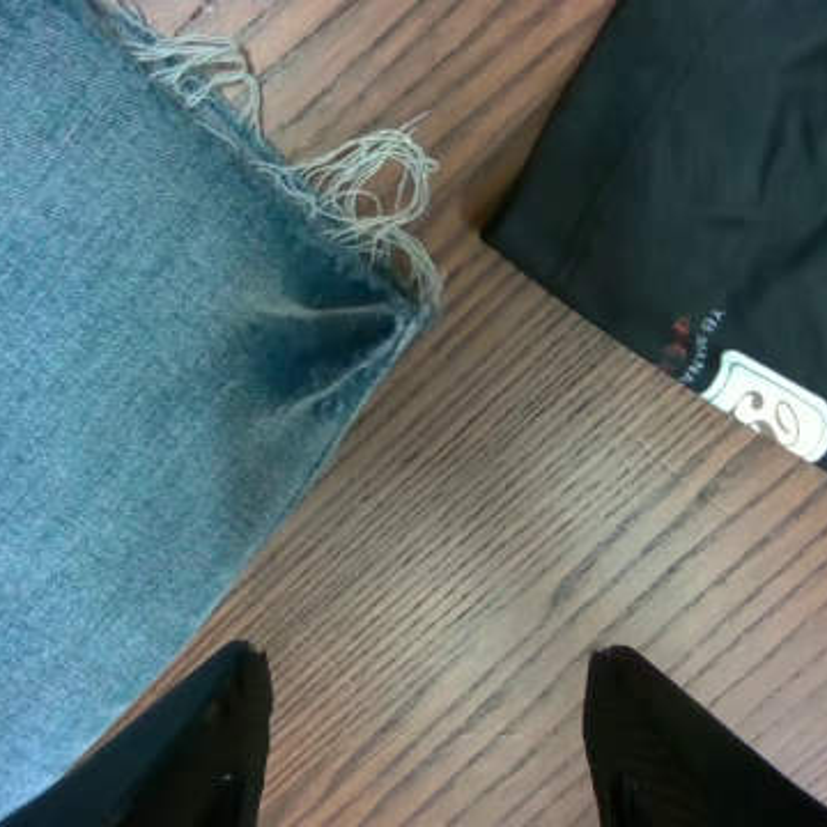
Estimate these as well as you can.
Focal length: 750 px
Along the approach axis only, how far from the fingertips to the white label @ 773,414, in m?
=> 0.091 m.
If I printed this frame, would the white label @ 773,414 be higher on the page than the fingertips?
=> Yes.
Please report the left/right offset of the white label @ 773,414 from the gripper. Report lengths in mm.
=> 83 mm right.
